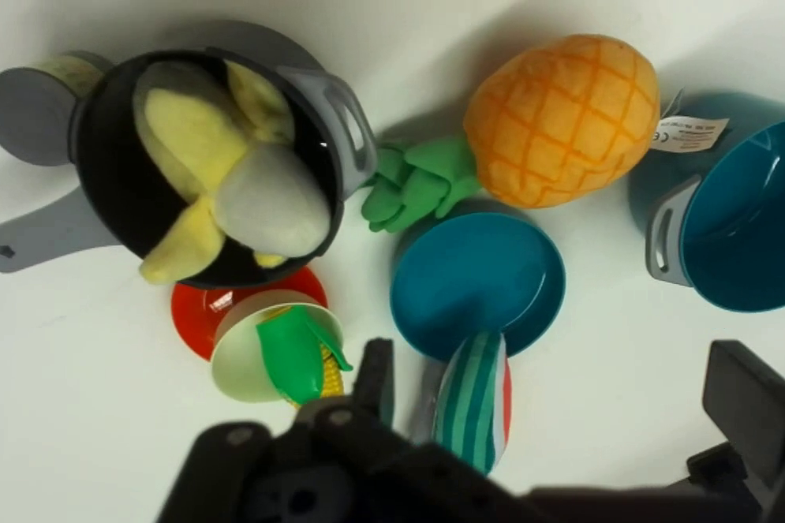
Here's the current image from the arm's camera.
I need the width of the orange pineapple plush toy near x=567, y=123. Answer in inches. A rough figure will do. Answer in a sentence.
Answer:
To grasp the orange pineapple plush toy near x=567, y=123, the gripper must open about 4 in.
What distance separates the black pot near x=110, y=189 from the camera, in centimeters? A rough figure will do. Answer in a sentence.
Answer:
The distance between the lens and the black pot near x=110, y=189 is 27 cm.
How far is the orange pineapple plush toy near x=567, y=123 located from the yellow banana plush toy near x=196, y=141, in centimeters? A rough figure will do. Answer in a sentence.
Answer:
The distance separating the orange pineapple plush toy near x=567, y=123 and the yellow banana plush toy near x=196, y=141 is roughly 17 cm.
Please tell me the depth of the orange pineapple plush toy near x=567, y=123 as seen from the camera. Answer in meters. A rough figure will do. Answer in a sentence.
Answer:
In this image, the depth of the orange pineapple plush toy near x=567, y=123 is roughly 0.27 m.
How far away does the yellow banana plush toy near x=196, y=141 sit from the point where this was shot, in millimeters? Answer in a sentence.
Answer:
The distance from the camera to the yellow banana plush toy near x=196, y=141 is 255 mm.
